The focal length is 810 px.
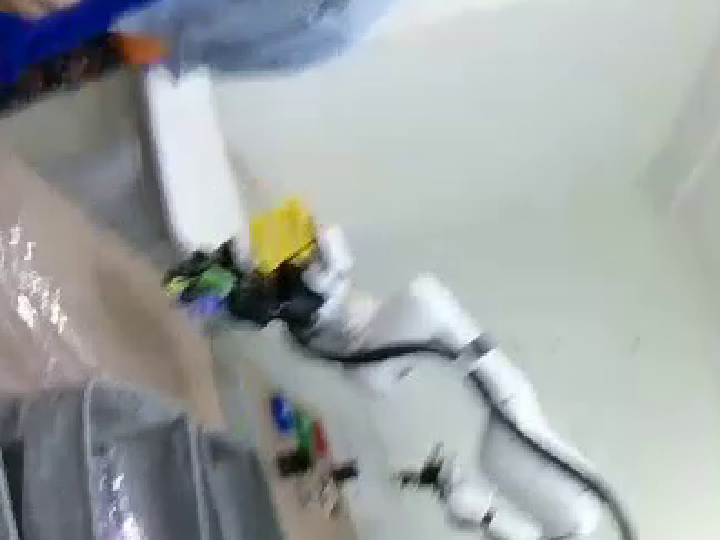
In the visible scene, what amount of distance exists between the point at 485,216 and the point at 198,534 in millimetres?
3346

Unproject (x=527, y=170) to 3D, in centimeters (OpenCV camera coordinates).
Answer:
(76.2, -46.9, 361.6)

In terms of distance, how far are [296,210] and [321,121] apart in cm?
49.0

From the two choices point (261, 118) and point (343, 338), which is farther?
point (261, 118)

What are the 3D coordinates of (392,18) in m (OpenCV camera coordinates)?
(0.094, -0.783, 2.418)

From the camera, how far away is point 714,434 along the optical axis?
141.43 inches

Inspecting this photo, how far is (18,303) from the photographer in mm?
767

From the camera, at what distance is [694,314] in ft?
12.321

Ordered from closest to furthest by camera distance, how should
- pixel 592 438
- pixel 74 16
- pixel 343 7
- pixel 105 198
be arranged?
1. pixel 74 16
2. pixel 343 7
3. pixel 105 198
4. pixel 592 438

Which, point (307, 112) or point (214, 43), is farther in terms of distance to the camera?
point (307, 112)

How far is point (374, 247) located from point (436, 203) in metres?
0.465

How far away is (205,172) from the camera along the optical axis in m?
1.840

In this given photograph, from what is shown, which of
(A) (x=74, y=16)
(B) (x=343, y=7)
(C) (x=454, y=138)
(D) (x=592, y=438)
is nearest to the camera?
(A) (x=74, y=16)

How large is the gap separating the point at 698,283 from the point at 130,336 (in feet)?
11.136

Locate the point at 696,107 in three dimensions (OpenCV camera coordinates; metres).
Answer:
(1.420, -0.726, 3.189)

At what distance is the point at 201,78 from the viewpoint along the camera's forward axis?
2.085 meters

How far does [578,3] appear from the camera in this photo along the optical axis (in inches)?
97.96

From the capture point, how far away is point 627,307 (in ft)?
12.521

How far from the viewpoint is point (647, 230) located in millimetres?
3891

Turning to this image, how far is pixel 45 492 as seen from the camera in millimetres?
575

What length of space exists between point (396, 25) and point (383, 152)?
32.07 inches

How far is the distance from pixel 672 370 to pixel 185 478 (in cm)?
334.5

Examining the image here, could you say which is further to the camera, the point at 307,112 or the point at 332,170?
the point at 332,170
